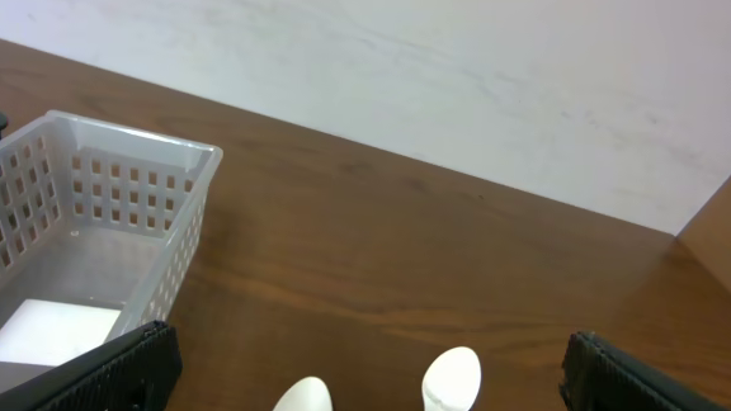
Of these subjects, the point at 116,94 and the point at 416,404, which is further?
the point at 116,94

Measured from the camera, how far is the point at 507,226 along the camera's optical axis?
539 millimetres

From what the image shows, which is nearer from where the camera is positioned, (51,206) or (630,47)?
(51,206)

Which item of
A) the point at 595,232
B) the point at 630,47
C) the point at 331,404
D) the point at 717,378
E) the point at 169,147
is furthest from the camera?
the point at 595,232

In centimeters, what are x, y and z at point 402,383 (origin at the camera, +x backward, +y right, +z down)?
(-29.4, 2.7, 12.8)

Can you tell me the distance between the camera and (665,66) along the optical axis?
542 millimetres

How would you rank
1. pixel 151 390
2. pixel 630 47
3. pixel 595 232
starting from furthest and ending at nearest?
pixel 595 232 → pixel 630 47 → pixel 151 390

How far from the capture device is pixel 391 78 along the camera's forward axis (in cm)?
56.8

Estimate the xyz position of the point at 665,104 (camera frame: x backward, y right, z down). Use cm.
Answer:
(-56.8, 41.9, -14.1)

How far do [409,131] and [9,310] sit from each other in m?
0.488

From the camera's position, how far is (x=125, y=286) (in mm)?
294

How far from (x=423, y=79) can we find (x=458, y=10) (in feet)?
0.312

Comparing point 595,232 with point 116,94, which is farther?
point 595,232

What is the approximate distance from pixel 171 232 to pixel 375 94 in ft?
1.334

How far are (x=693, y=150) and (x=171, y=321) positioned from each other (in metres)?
0.715

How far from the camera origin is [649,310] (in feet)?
1.528

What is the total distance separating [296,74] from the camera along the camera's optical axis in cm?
57.0

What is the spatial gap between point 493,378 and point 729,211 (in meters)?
0.547

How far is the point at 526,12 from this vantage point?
1.691ft

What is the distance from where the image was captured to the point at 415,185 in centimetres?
56.0

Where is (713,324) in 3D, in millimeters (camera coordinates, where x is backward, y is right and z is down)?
(-480, 413, 141)

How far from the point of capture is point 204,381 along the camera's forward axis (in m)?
0.256

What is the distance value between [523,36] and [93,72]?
582 mm
